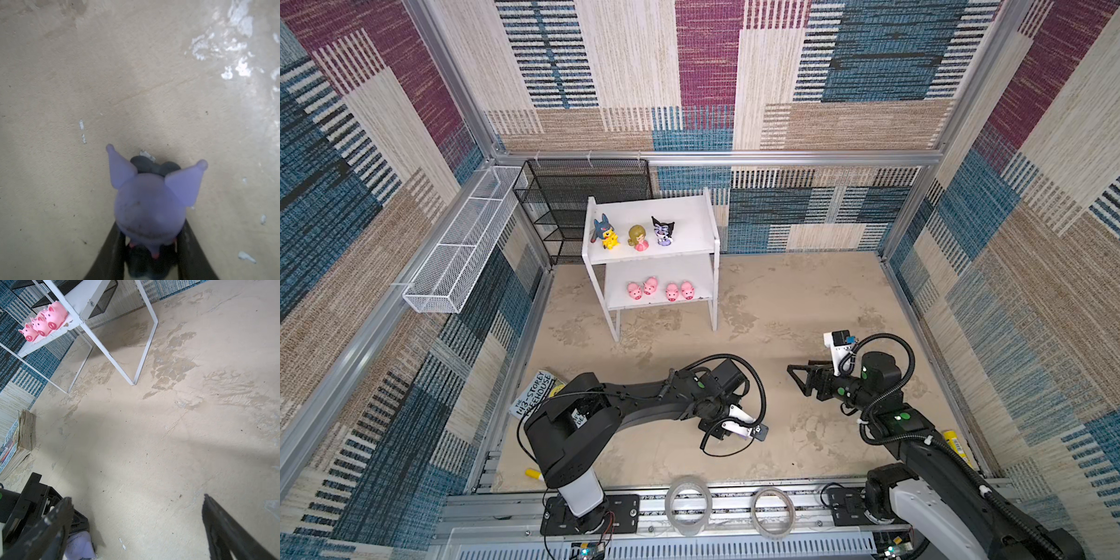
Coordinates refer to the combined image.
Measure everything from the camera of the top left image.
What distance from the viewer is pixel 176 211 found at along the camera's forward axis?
0.239ft

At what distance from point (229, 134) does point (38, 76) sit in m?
0.14

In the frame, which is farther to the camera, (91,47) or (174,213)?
(91,47)

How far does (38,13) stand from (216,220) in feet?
0.59

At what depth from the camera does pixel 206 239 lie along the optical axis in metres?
0.10

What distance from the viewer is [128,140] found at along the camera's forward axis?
0.10m

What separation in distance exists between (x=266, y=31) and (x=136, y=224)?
10.9 centimetres

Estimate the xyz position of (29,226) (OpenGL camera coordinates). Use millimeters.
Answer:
(-94, -69, -146)

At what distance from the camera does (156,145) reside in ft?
0.33

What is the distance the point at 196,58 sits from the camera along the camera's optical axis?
0.280ft

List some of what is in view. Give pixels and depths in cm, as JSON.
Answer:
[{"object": "purple toy", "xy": [149, 206], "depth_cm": 7.2}]

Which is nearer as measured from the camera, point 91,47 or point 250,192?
point 250,192

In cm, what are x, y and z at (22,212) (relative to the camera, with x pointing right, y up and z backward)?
(-10.0, -5.8, -14.7)

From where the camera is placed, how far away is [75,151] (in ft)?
0.40

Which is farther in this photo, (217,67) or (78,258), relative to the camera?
(78,258)

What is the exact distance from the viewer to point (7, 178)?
0.15m

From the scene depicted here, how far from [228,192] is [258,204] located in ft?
0.06

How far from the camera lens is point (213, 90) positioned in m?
0.08
